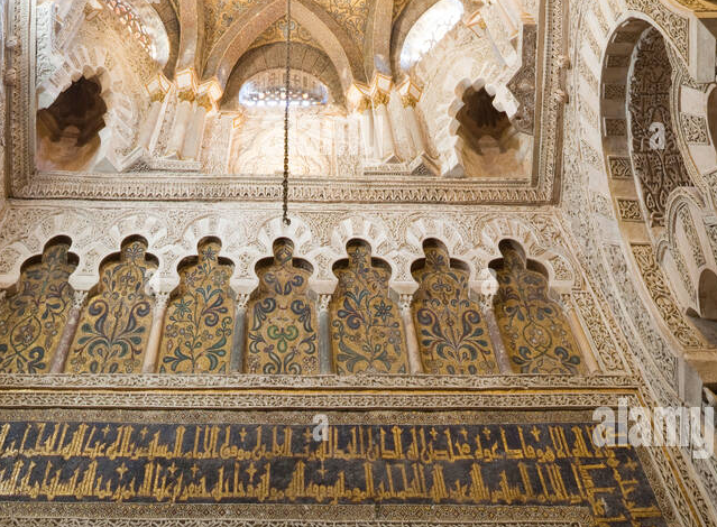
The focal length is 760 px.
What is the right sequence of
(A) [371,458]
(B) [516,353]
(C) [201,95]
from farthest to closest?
(C) [201,95] → (B) [516,353] → (A) [371,458]

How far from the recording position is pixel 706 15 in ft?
17.7

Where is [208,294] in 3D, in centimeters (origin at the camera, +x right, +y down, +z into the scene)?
(-146, 28, 732)

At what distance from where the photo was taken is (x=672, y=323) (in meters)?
6.51

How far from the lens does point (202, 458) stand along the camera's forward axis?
232 inches

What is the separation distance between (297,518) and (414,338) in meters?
2.10

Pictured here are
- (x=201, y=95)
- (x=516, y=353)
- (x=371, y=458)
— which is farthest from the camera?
(x=201, y=95)

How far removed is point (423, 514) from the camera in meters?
5.62

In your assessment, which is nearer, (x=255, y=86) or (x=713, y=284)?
(x=713, y=284)

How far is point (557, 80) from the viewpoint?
800 centimetres

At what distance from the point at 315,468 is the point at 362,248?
102 inches

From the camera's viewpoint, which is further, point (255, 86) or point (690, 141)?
point (255, 86)

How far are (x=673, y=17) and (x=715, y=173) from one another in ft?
3.98

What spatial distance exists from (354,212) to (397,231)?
0.52m

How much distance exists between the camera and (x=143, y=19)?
406 inches

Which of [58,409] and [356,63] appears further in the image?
[356,63]

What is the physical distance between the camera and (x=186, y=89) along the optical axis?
10.0m

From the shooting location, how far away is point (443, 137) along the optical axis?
894cm

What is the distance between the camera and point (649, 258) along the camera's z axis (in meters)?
6.92

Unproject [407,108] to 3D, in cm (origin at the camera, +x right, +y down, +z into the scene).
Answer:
(64, -206, 990)

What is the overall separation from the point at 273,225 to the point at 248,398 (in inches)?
82.1

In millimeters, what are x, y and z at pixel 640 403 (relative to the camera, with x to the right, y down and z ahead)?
(2322, 1135, 6575)

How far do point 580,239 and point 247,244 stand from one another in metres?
3.38
